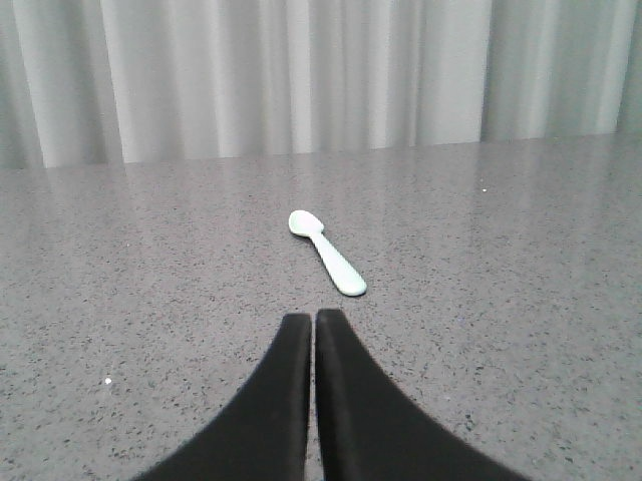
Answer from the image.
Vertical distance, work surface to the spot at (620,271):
0.0 cm
